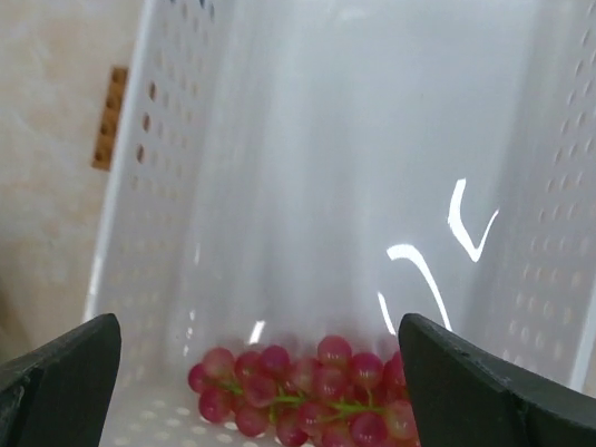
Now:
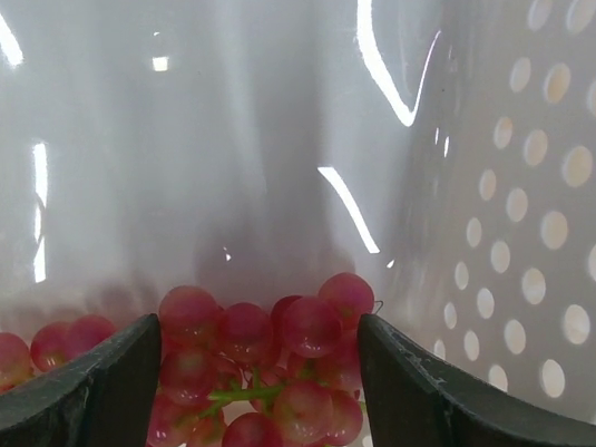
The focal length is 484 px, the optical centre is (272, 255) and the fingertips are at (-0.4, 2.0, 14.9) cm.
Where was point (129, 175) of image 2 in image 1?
[315, 270]
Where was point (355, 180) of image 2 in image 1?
[443, 290]
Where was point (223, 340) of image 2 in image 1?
[353, 371]
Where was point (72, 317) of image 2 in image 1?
[262, 346]
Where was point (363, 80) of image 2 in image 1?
[445, 231]
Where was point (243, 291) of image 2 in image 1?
[370, 346]
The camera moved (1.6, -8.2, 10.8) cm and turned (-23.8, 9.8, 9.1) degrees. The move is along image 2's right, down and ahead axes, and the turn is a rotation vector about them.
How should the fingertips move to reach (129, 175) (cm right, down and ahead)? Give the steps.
In image 1: (315, 270)
Lens distortion: small
Corrected for the turn = (315, 270) rotated by (23.8, -9.8, -9.1) degrees = (216, 59)
Parallax in y = 59 - 175 = -116 px
Pixels from centre = 59 - 255 = -196 px
Depth = (focal length · move down - pixels from centre · move ahead) / parallax = (484 · (-8.2) - (-196) · 10.8) / (-116) = (-3968.8 - (-2116.8)) / (-116) = -1852 / (-116) = 16.0 cm
Right of the camera = (x - centre x) · depth / focal length = (129 - 272) · 16.0 / 484 = -4.7 cm
Down from the camera = (y - centre y) · depth / focal length = (175 - 255) · 16.0 / 484 = -2.6 cm
From the fingertips = (right, down, depth) - fingertips = (-4.7, -2.6, 16.0) - (-0.4, 2.0, 14.9) = (-4.3, -4.6, 1.1) cm
Is that point where the fingertips would close? no
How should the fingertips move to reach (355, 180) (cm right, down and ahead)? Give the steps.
In image 1: (443, 290)
Lens distortion: small
Corrected for the turn = (443, 290) rotated by (23.8, -9.8, -9.1) degrees = (349, 63)
Parallax in y = 63 - 180 = -117 px
Pixels from centre = 63 - 255 = -192 px
Depth = (focal length · move down - pixels from centre · move ahead) / parallax = (484 · (-8.2) - (-192) · 10.8) / (-117) = (-3968.8 - (-2073.6)) / (-117) = -1895.2 / (-117) = 16.2 cm
Right of the camera = (x - centre x) · depth / focal length = (355 - 272) · 16.2 / 484 = 2.8 cm
Down from the camera = (y - centre y) · depth / focal length = (180 - 255) · 16.2 / 484 = -2.5 cm
From the fingertips = (right, down, depth) - fingertips = (2.8, -2.5, 16.2) - (-0.4, 2.0, 14.9) = (3.2, -4.5, 1.3) cm
Is that point where the fingertips would close? no
